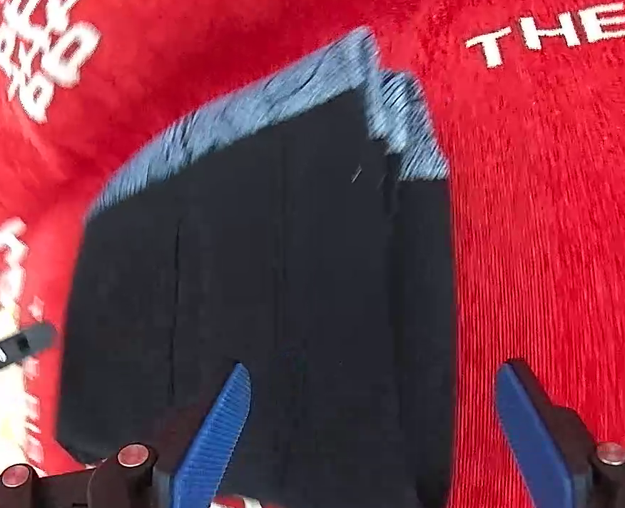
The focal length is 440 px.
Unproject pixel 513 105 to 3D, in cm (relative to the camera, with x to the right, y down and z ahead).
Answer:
(9.6, -7.3, 19.0)

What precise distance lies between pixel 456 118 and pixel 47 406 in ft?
1.727

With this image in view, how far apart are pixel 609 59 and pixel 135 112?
35.8cm

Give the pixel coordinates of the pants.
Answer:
[275, 303]

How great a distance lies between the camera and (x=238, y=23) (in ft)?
0.861

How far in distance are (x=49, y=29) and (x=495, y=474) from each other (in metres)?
0.390

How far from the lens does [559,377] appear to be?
149 millimetres

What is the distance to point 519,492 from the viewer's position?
0.147 metres

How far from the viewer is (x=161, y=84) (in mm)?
320

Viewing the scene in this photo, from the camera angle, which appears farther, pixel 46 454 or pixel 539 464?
pixel 46 454

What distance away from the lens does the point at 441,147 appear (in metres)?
0.210

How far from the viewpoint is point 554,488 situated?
0.215ft

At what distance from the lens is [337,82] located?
0.167 metres

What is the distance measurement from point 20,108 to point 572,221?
17.76 inches

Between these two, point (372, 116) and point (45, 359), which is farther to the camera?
point (45, 359)

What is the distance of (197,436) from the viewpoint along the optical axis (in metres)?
0.084

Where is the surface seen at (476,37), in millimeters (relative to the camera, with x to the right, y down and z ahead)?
(88, -122, 213)

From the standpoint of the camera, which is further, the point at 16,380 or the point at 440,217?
the point at 16,380
